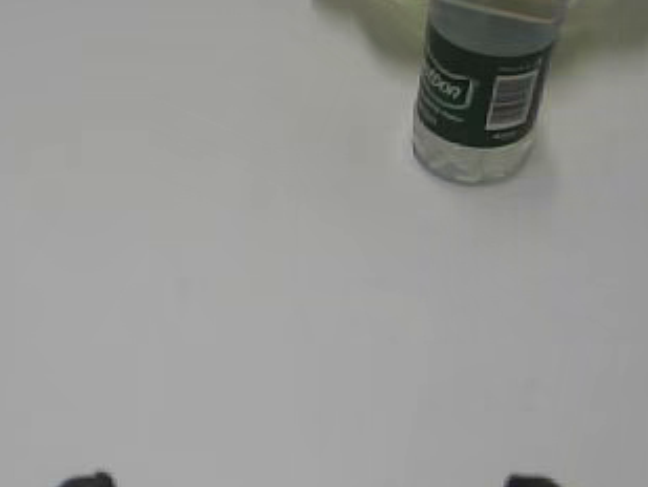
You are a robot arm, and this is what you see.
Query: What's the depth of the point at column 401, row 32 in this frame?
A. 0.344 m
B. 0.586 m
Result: B
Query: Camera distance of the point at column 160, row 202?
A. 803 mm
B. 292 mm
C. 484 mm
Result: C
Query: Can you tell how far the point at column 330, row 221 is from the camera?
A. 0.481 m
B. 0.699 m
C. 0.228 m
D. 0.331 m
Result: A
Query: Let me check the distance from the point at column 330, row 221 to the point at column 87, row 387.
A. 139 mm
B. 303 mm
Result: A
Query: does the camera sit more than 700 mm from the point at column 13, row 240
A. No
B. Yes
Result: A
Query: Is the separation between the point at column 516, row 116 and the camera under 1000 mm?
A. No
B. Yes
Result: B
